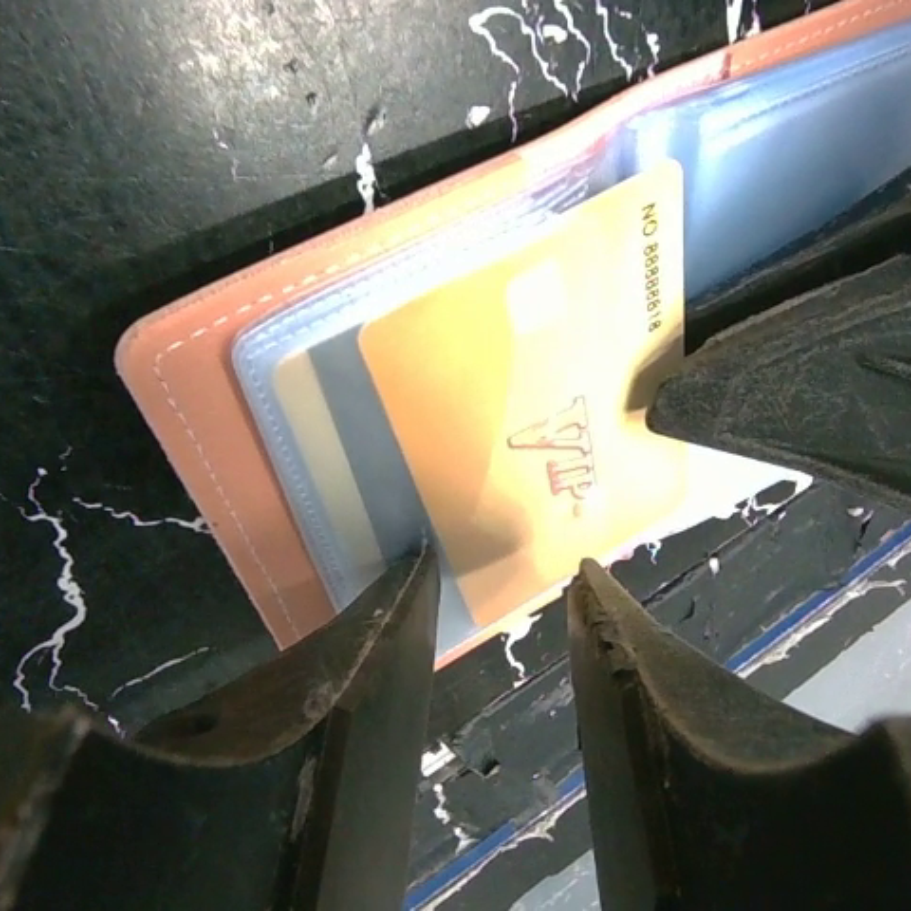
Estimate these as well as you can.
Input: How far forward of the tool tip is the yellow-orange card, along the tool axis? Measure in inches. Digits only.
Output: 0.7
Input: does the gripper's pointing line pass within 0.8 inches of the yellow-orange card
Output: No.
